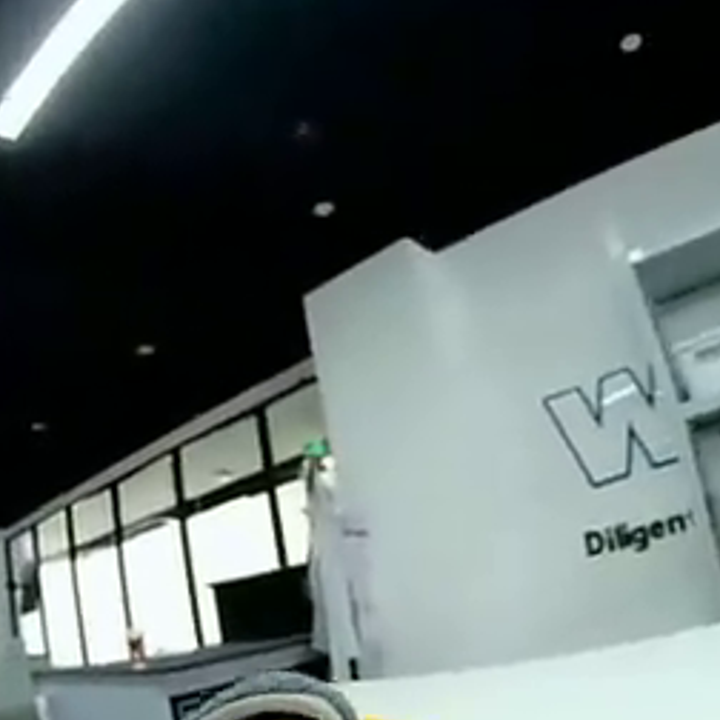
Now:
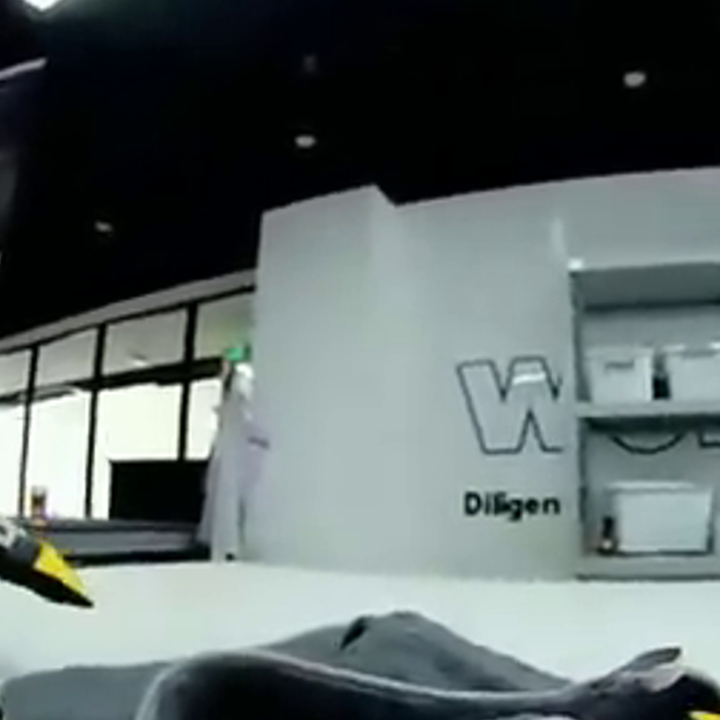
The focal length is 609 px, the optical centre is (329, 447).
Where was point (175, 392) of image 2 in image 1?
[263, 501]
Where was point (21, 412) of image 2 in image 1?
[114, 554]
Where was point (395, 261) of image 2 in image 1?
[452, 309]
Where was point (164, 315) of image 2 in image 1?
[234, 426]
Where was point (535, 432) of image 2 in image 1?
[641, 449]
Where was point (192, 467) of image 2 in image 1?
[294, 574]
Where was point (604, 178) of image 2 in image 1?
[633, 162]
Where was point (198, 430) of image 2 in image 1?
[293, 534]
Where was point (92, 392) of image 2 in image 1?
[181, 519]
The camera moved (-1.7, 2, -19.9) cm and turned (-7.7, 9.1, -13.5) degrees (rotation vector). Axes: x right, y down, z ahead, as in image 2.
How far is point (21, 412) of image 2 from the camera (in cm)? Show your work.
Same point in image 1: (114, 554)
Lens distortion: too large to triangulate
Estimated depth ≈ 536.5 cm
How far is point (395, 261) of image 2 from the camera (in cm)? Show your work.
Same point in image 1: (452, 309)
Lens distortion: too large to triangulate
Estimated depth ≈ 310.1 cm
